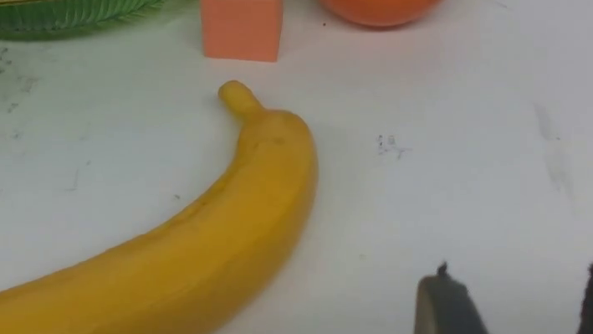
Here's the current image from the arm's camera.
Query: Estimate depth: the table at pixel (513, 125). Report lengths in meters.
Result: approx. 0.325 m
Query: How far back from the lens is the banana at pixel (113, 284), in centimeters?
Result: approx. 22.2 cm
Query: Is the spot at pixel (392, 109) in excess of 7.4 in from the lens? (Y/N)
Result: Y
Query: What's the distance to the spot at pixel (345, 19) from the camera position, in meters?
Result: approx. 0.377 m
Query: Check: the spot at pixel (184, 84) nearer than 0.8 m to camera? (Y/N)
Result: Y
